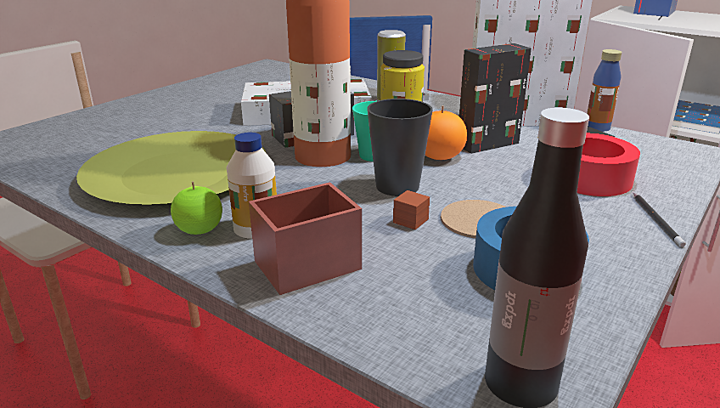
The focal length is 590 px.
Input: Compute the depth difference, the pen at (660, 220) minus the bin at (308, 240).
Output: The pen at (660, 220) sits 132 millimetres further back.
Input: Does the bottle at (540, 269) sit beyond the 200 millimetres mark from the camera?
Output: yes
Input: If you measured straight from the bin at (308, 240) to the bottle at (540, 269) with a ruler, what would you get?
Output: It's about 253 millimetres.
Input: The spot at (244, 89) farther than the spot at (502, 127) by?
Output: My estimate is 156 millimetres.
Input: Length of the straight line joining the spot at (244, 89) and the pen at (660, 220)?
Output: Around 728 millimetres.
